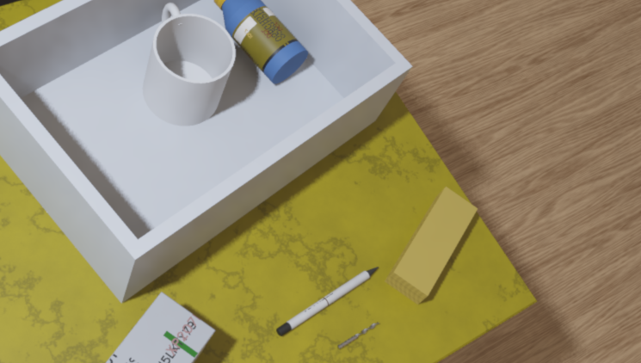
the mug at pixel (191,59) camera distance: 104.5 centimetres
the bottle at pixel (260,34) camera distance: 103.8 centimetres
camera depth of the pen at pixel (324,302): 96.3 centimetres
